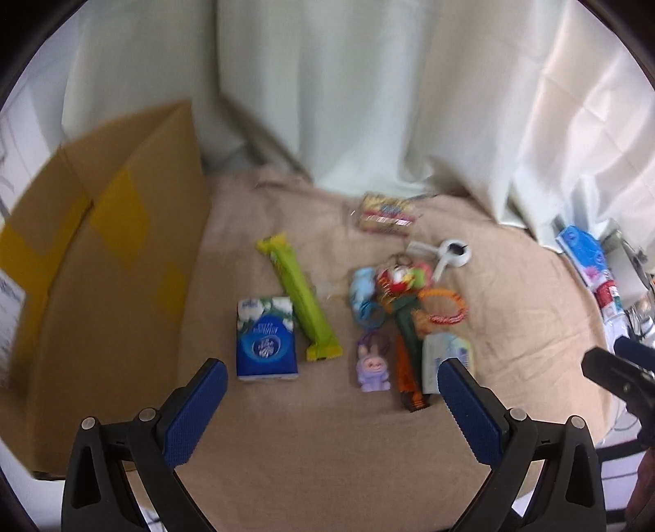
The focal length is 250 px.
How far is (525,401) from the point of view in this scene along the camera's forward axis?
0.727 feet

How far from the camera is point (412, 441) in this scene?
0.20 m

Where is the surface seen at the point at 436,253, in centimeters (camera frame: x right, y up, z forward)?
(14.4, 3.9, 31.8)

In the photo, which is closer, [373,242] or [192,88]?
[192,88]

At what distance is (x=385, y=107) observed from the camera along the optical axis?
258 millimetres

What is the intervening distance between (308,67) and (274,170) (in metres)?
0.15

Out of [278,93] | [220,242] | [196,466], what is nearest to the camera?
[196,466]

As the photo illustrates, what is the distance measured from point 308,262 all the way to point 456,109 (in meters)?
0.27

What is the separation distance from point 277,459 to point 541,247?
56.5 centimetres

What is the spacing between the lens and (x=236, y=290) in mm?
262

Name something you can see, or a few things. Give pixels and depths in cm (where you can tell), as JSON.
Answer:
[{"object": "long lime-green snack bar", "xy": [301, 299], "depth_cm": 24.7}, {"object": "blue tissue pack", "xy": [267, 342], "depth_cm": 21.3}, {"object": "cardboard box", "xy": [102, 266]}]

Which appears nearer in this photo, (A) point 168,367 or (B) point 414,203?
(A) point 168,367

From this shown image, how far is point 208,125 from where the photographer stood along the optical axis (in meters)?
0.24

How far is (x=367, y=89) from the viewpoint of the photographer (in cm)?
24.0

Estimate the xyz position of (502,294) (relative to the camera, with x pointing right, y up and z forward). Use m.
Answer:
(0.248, -0.017, 0.301)

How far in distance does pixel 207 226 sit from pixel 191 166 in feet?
0.29

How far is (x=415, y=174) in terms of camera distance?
1.151ft

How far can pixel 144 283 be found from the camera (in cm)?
16.0
